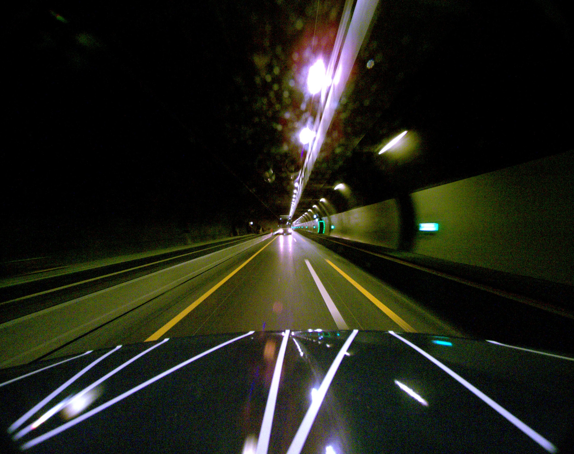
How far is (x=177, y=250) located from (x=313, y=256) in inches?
448

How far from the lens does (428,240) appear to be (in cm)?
901

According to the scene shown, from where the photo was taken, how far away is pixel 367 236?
16.1 m

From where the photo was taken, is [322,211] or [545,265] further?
[322,211]

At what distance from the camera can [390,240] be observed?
12.4 metres

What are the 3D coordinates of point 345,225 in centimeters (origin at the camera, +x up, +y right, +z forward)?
(40, 647, 2289)

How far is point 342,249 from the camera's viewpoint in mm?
13804

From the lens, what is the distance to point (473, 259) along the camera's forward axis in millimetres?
6791

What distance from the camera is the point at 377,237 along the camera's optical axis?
47.3 ft

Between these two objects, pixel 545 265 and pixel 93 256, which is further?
pixel 93 256

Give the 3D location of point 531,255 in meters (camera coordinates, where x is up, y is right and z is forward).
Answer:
(-0.68, 6.32, 5.23)

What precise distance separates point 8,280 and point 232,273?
7.54 meters

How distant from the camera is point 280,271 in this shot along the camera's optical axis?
7633 millimetres

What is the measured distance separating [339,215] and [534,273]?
19.7 metres

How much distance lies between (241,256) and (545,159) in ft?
38.9

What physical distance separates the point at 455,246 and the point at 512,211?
2.27 metres

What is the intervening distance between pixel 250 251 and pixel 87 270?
26.4 ft

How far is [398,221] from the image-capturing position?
11.7 meters

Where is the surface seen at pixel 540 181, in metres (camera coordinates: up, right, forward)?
(1.17, 6.18, 4.95)

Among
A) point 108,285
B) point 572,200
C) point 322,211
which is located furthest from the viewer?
point 322,211

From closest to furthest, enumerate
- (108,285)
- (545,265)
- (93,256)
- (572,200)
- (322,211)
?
1. (572,200)
2. (545,265)
3. (108,285)
4. (93,256)
5. (322,211)

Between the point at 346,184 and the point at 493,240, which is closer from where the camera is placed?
the point at 493,240

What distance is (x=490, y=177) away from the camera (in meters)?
6.02
